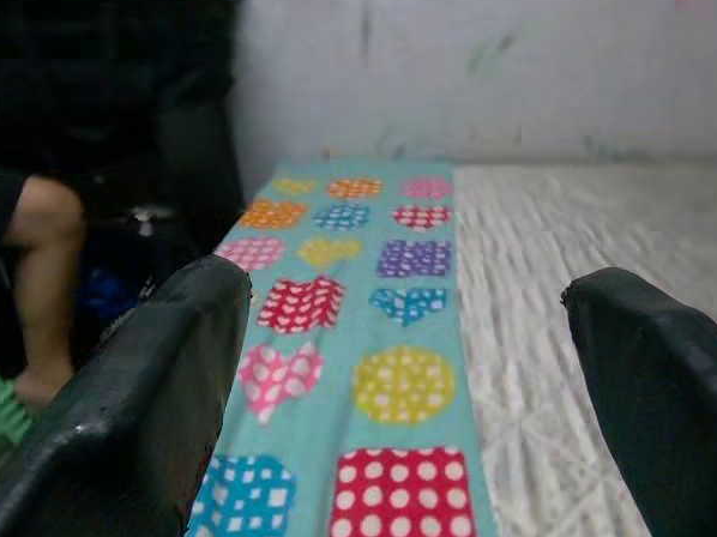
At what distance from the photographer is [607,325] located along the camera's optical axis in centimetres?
8.5

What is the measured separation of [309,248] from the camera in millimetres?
932

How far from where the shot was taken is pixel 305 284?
2.688 feet

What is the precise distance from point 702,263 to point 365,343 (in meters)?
0.613

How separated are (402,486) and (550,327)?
1.118 feet

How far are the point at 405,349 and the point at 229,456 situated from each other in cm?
26.5

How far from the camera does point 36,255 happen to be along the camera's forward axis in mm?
936

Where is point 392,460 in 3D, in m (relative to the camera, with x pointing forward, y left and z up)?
(0.510, -0.036, -0.204)

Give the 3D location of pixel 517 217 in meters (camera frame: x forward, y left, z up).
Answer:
(1.017, -0.338, 0.108)

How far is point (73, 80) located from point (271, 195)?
45.2 centimetres

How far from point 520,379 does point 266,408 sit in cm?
31.9

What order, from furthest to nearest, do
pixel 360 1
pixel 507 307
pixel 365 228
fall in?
pixel 360 1 → pixel 365 228 → pixel 507 307

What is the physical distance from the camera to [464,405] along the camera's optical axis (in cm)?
57.2

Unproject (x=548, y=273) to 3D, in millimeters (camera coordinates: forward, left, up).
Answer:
(817, -326, -10)

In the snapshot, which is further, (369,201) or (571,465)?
(369,201)

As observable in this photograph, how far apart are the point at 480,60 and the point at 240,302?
129.2cm

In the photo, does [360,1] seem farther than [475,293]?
Yes

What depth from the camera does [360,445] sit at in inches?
20.84

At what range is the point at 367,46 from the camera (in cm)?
123.2

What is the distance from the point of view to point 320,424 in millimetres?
556

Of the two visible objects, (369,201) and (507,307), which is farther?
(369,201)

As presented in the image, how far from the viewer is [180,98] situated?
97.6 cm

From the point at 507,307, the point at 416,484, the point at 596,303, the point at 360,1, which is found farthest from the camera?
the point at 360,1
